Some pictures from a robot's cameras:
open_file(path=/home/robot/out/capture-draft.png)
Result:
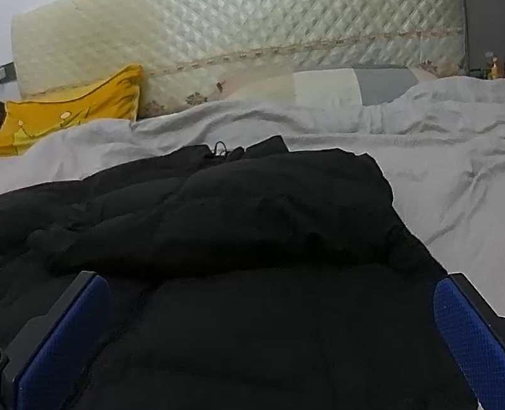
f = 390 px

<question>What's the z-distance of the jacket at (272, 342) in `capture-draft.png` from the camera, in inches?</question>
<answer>Somewhere near 11.7 inches.</answer>
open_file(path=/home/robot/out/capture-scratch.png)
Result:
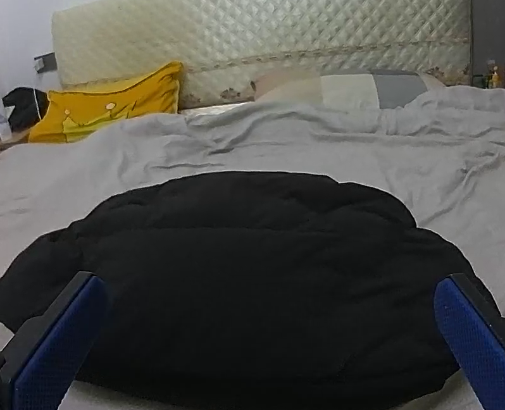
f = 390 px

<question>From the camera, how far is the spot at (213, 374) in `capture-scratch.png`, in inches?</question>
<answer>It's 12.1 inches away.</answer>
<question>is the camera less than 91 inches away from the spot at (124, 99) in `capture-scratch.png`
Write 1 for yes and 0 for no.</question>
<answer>1</answer>
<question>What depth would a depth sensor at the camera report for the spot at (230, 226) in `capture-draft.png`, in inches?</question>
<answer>Somewhere near 15.2 inches.</answer>
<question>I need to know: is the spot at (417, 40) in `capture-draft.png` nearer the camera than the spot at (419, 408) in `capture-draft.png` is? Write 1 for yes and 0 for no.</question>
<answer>0</answer>
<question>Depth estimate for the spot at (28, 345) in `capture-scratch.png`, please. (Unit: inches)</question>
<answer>Approximately 3.1 inches.</answer>
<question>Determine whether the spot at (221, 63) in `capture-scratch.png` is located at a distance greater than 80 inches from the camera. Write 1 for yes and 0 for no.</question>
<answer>0</answer>
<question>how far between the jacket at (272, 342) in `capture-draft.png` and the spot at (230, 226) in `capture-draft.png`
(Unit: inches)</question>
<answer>5.1 inches</answer>
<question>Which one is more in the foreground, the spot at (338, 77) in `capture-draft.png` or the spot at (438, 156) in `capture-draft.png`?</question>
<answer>The spot at (438, 156) in `capture-draft.png` is in front.</answer>
